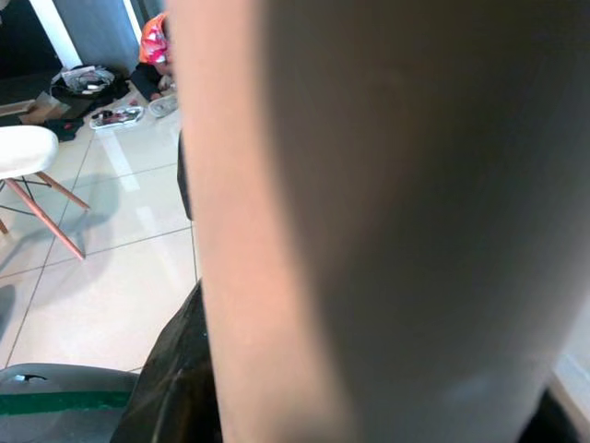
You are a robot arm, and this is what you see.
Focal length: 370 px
What is the distance between the camera and point [345, 405] in centimeters? -> 6.3
What depth does the camera see point [411, 239] at in centimeters? -> 5.1
What depth does the camera see point [547, 23] at in centimeters? -> 4.2
What's the z-distance of point [433, 234] from the camera in centimeters? -> 5.1
what depth is point [226, 129] at
Answer in centimeters. -> 5.1
What's the distance from my viewpoint to point [341, 366] in centimeters? -> 6.0
Distance between point [411, 239] and point [341, 366] please
Answer in centimeters. -> 2.5
Can you estimate how far point [547, 23] is from point [433, 234] in centimeters? -> 2.8
